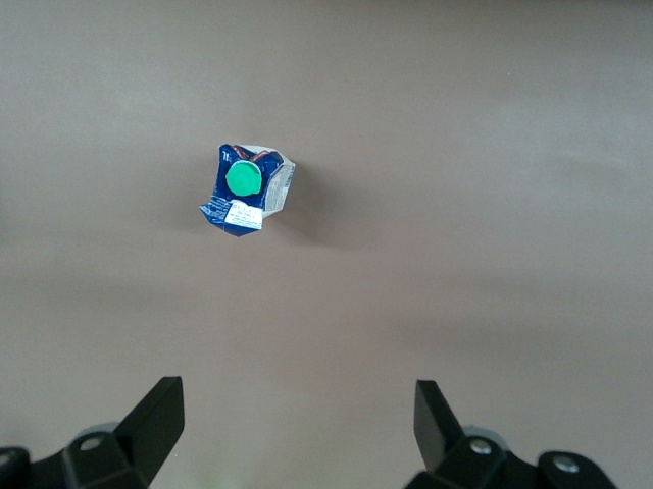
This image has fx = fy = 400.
Pixel x=316, y=409 — depth? Reply in plain English.
Answer:
Pixel x=316, y=409 has a depth from the camera of 63.9 cm.
Estimate the distance that separates pixel x=199, y=263 and pixel x=301, y=102. Reply in plain English.
Answer:
The distance from pixel x=199, y=263 to pixel x=301, y=102 is 27.9 cm.
From this vantage point, how far off is pixel x=70, y=465? Reply in plain English.
Answer:
The camera is separated from pixel x=70, y=465 by 9.9 cm.
I need to know if pixel x=457, y=194 is closer than 100 cm to the camera. True or false?
Answer:
True.
How far into the scene is pixel x=199, y=263, counting from the camera? Reply in plain English.
Answer:
The distance between the lens and pixel x=199, y=263 is 59.3 cm.
the depth at pixel x=301, y=102? Reply in plain English.
Answer:
Relative to the camera, pixel x=301, y=102 sits at a depth of 54.8 cm.
What's the spatial distance between pixel x=70, y=465 and pixel x=94, y=161? Reply in plain English.
Answer:
The distance separating pixel x=70, y=465 and pixel x=94, y=161 is roughly 56.9 cm.
